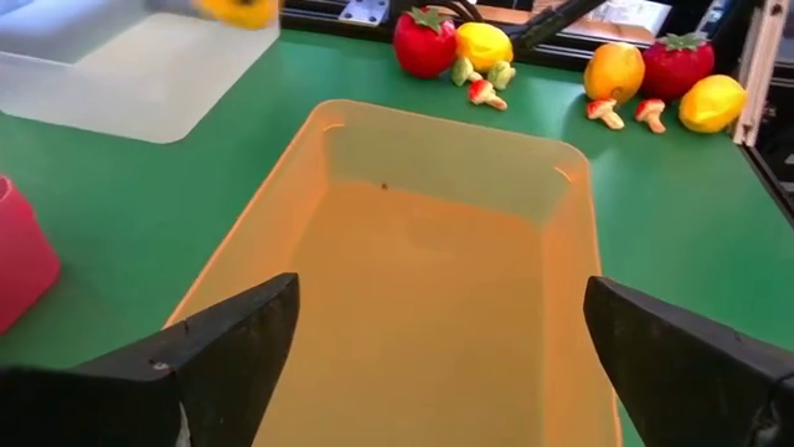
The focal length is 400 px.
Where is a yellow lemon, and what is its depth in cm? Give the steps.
Position in the image: (712, 103)
Opposite edges: (693, 86), (730, 123)
Apparent size = √((730 − 693)² + (123 − 86)²) = 52 px
Actual size ≈ 5.2 cm
Distance from the camera = focal length × actual size ÷ apparent size = 400 × 5.2 ÷ 52 = 40.0 cm
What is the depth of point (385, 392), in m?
0.22
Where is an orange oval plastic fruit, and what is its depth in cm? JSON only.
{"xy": [615, 66], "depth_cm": 41.3}
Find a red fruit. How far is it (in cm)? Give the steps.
Position in the image: (426, 37)
Opposite edges: (393, 42), (455, 42)
Apparent size = 455 − 393 = 62 px
Actual size ≈ 6.6 cm
Distance from the camera = focal length × actual size ÷ apparent size = 400 × 6.6 ÷ 62 = 42.6 cm
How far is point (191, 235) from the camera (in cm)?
28.2
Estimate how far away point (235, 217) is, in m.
0.30
